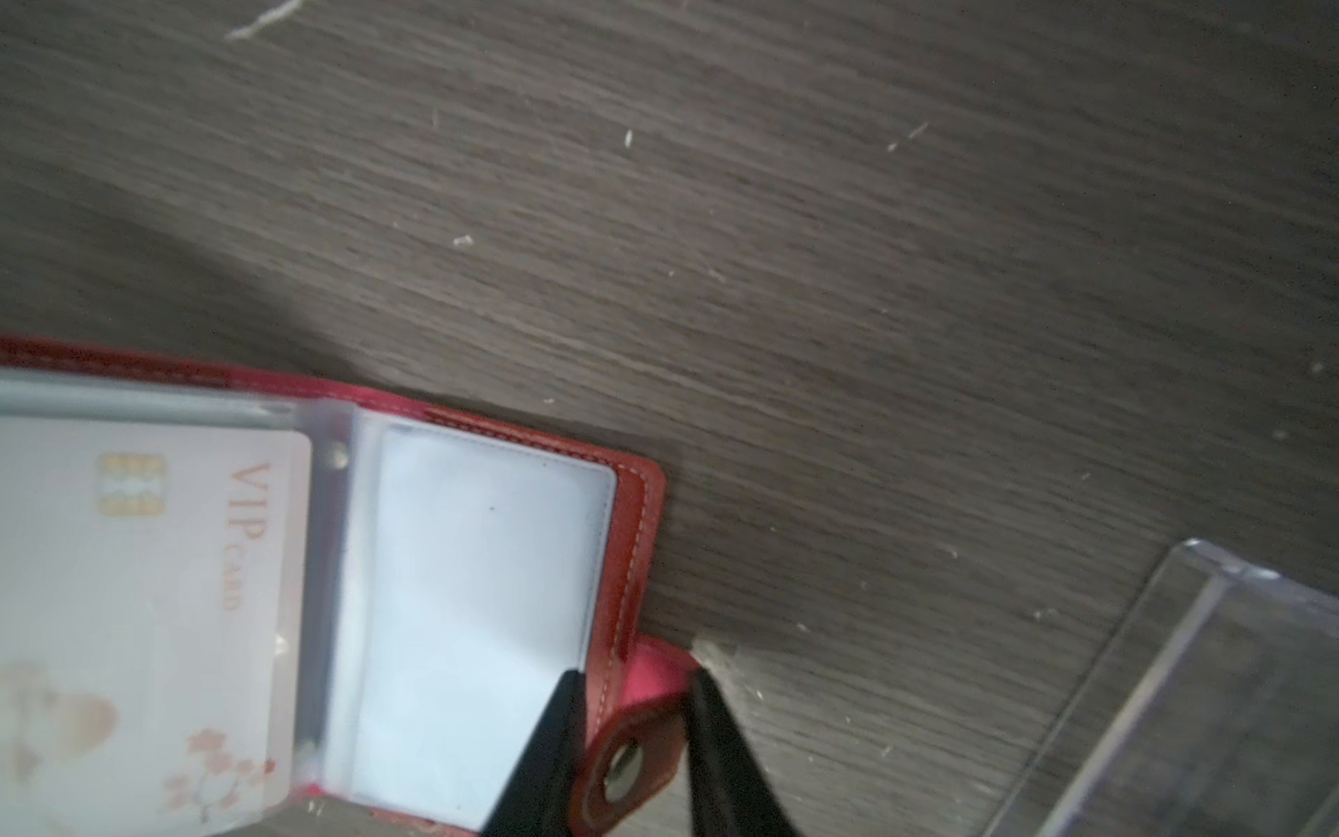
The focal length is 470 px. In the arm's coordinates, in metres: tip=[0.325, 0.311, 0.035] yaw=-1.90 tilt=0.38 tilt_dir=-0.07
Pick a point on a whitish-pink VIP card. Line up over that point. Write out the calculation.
Whitish-pink VIP card: pixel (146, 616)
Where the gripper would land: (655, 688)
Offset right in the image ≈ -0.092 m
Offset up in the image ≈ 0.017 m
Image right, in the arm's axes = (cos(yaw), sin(yaw)) = (cos(-1.90), sin(-1.90)) = (-0.323, -0.946)
Image up, in the arm's axes = (-sin(yaw), cos(yaw)) = (0.946, -0.323)
Move = offset right × image right + offset up × image up = -0.092 × (-0.323, -0.946) + 0.017 × (0.946, -0.323) = (0.046, 0.082) m
Goal = tip + move = (0.325, 0.311) + (0.046, 0.082) = (0.371, 0.393) m
Length of the move = √(0.046² + 0.082²) = 0.094 m
Lined up already (within 0.02 m)? 0.094 ≥ 0.02, so no
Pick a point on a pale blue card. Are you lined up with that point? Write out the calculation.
Pale blue card: pixel (479, 616)
Where the gripper would land: (655, 688)
Offset right in the image ≈ -0.042 m
Offset up in the image ≈ 0.006 m
Image right, in the arm's axes = (cos(yaw), sin(yaw)) = (cos(-1.90), sin(-1.90)) = (-0.323, -0.946)
Image up, in the arm's axes = (-sin(yaw), cos(yaw)) = (0.946, -0.323)
Move = offset right × image right + offset up × image up = -0.042 × (-0.323, -0.946) + 0.006 × (0.946, -0.323) = (0.019, 0.038) m
Goal = tip + move = (0.325, 0.311) + (0.019, 0.038) = (0.344, 0.349) m
Length of the move = √(0.019² + 0.038²) = 0.042 m
Lined up (within 0.02 m)? 0.042 ≥ 0.02, so no
